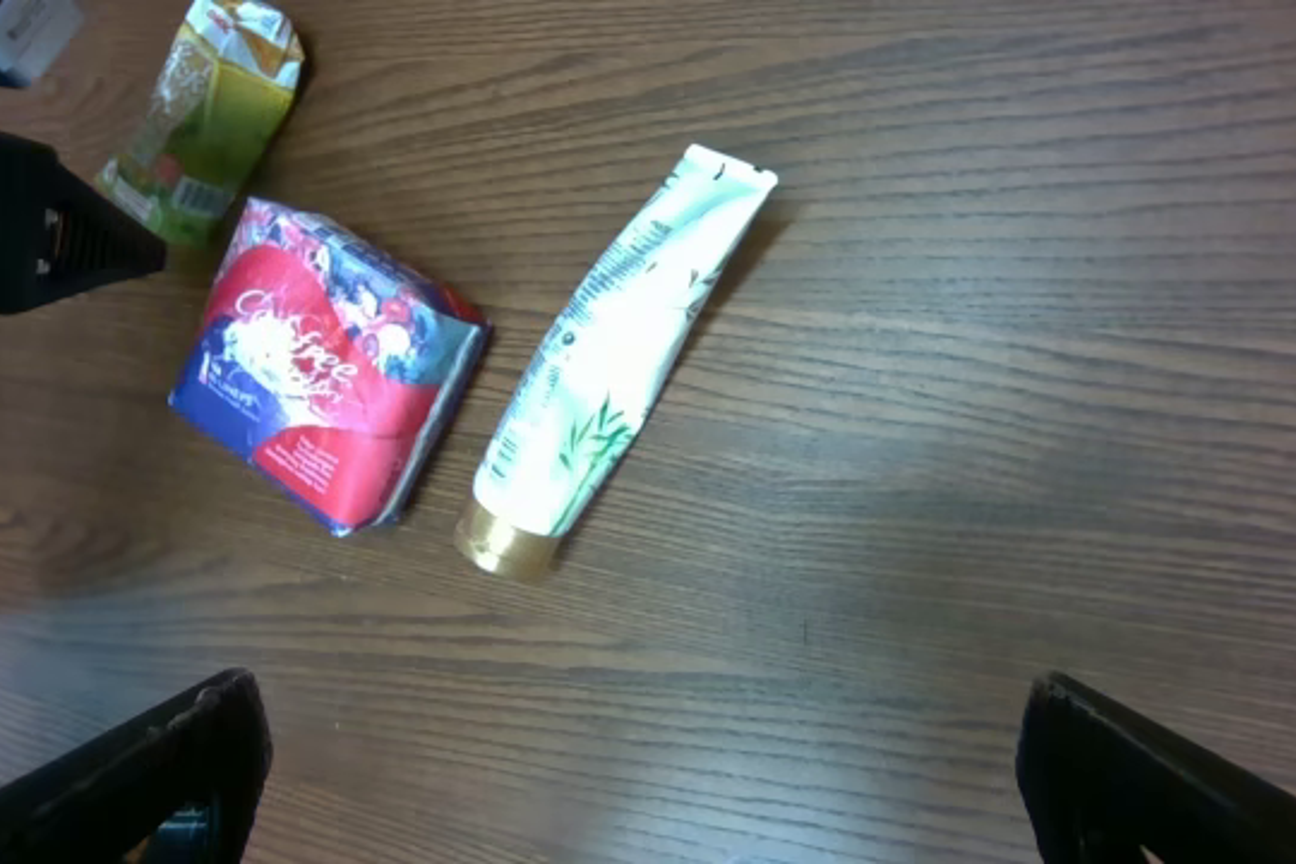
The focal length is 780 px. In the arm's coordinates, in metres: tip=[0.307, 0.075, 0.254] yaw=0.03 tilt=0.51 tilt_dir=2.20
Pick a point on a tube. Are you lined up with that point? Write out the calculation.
Tube: at (610, 346)
Where the gripper would land: (819, 499)
Offset right in the image: about -0.084 m
Offset up in the image: about 0.067 m
Image right, in the arm's axes = (cos(yaw), sin(yaw)) = (cos(0.03), sin(0.03)) = (1.000, 0.030)
Image up, in the arm's axes = (-sin(yaw), cos(yaw)) = (-0.030, 1.000)
Move = offset right * image right + offset up * image up = -0.084 * (1.000, 0.030) + 0.067 * (-0.030, 1.000) = (-0.086, 0.064) m
New position = tip + move = (0.307, 0.075) + (-0.086, 0.064) = (0.221, 0.139) m
Length of the move = sqrt((-0.086)^2 + 0.064^2) = 0.107 m
Lined up (within 0.02 m)? 0.107 >= 0.02, so no
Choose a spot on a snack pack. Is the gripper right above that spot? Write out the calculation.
Snack pack: at (327, 370)
Where the gripper would land: (819, 499)
Offset right in the image: about -0.215 m
Offset up in the image: about 0.057 m
Image right, in the arm's axes = (cos(yaw), sin(yaw)) = (cos(0.03), sin(0.03)) = (1.000, 0.030)
Image up, in the arm's axes = (-sin(yaw), cos(yaw)) = (-0.030, 1.000)
Move = offset right * image right + offset up * image up = -0.215 * (1.000, 0.030) + 0.057 * (-0.030, 1.000) = (-0.217, 0.051) m
New position = tip + move = (0.307, 0.075) + (-0.217, 0.051) = (0.090, 0.126) m
Length of the move = sqrt((-0.217)^2 + 0.051^2) = 0.223 m
Lined up (within 0.02 m)? 0.223 >= 0.02, so no
